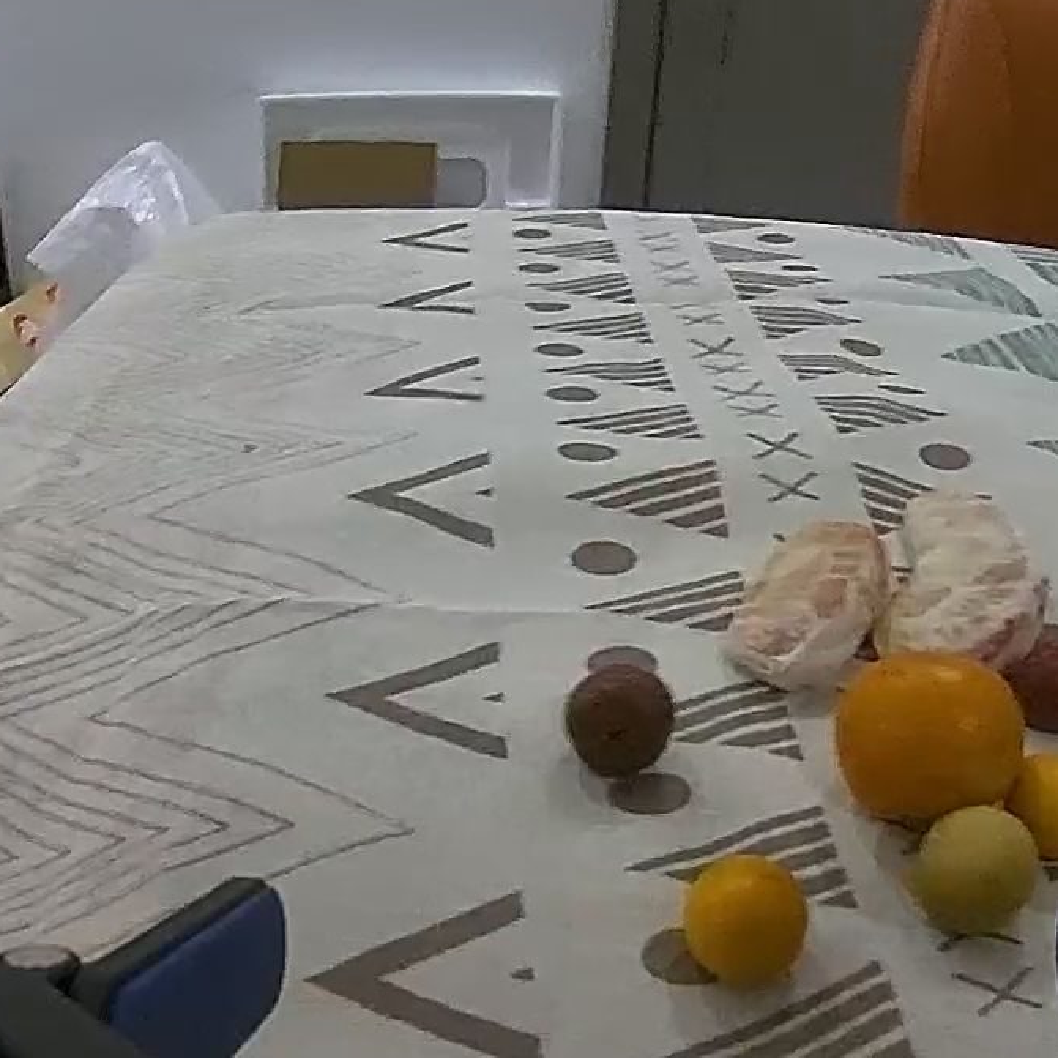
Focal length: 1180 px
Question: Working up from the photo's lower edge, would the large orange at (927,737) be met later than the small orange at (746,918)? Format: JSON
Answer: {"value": "yes"}

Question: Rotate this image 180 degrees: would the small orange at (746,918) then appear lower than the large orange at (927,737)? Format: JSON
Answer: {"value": "no"}

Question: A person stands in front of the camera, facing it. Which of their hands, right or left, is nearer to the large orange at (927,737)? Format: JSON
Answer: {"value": "left"}

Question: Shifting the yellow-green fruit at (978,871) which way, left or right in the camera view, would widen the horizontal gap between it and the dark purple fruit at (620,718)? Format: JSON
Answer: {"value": "right"}

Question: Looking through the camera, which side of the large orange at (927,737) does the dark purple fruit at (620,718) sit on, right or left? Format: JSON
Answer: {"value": "left"}

